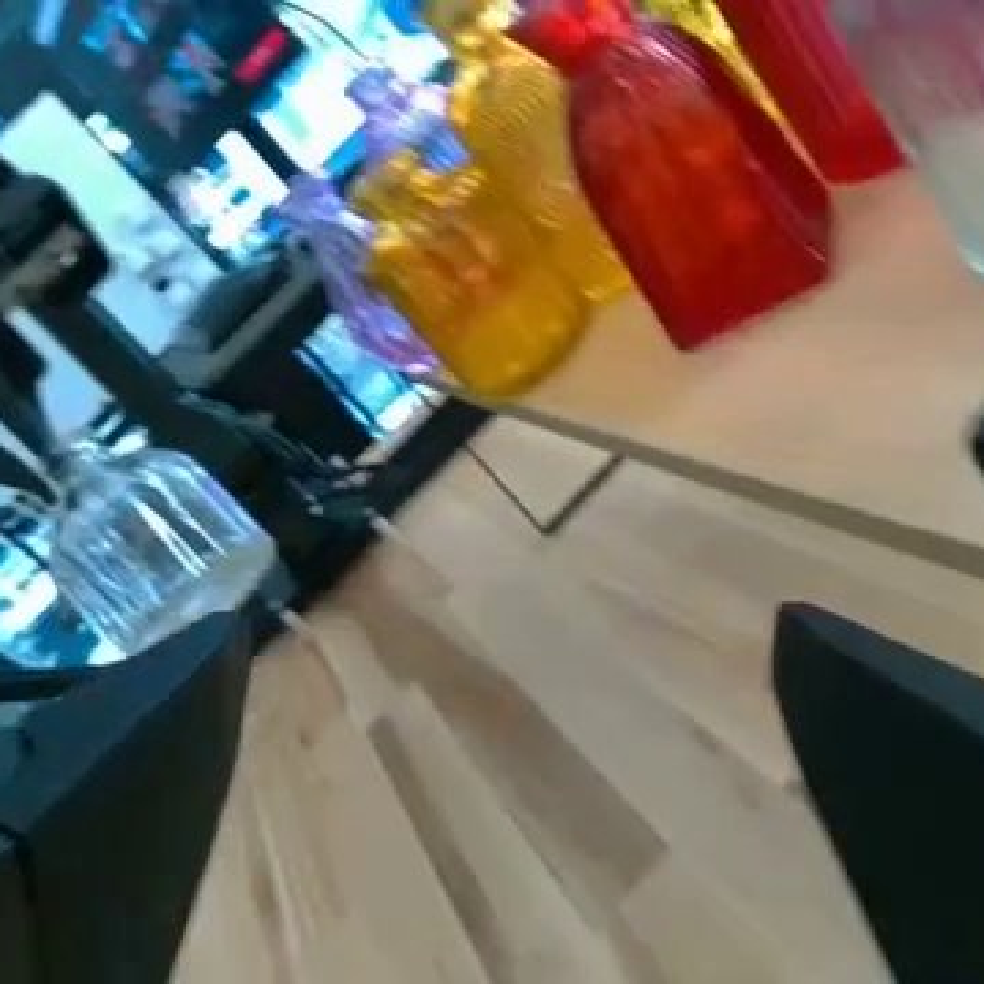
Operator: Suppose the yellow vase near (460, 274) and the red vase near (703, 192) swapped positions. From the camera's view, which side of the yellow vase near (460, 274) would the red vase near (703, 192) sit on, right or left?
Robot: left
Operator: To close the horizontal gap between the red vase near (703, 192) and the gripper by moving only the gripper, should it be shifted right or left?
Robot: right
